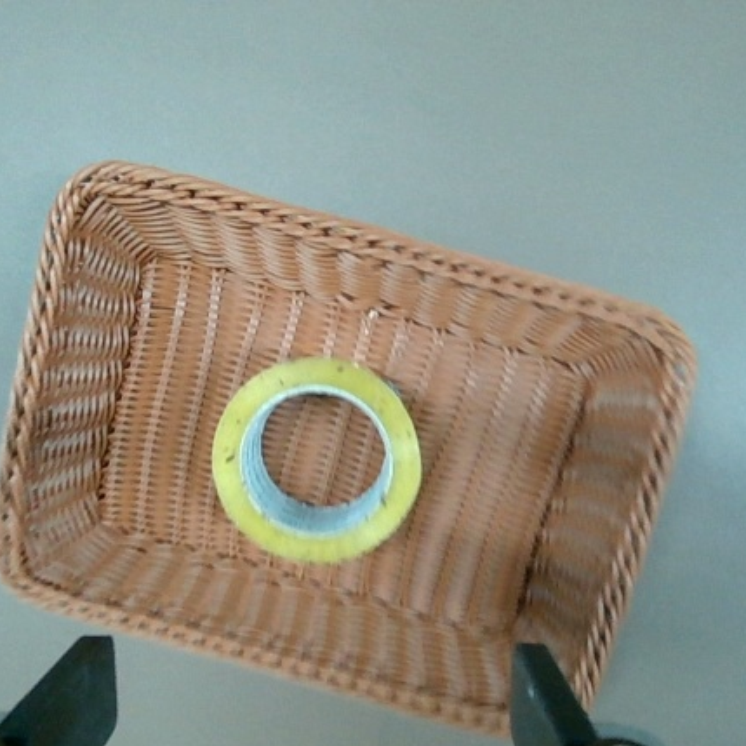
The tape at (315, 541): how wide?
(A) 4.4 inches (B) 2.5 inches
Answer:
A
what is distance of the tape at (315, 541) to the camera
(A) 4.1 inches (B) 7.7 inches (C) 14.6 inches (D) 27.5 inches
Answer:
C
